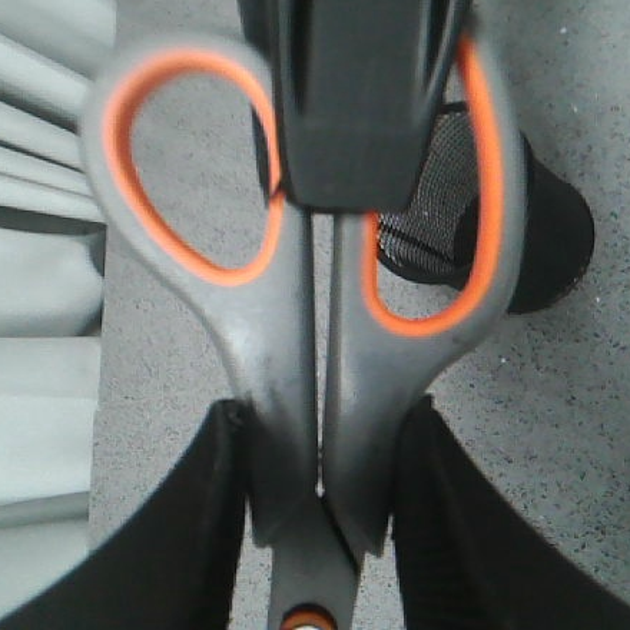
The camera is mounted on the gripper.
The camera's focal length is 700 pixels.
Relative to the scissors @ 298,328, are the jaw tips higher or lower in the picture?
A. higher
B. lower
B
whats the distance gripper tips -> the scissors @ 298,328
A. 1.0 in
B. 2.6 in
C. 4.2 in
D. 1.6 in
A
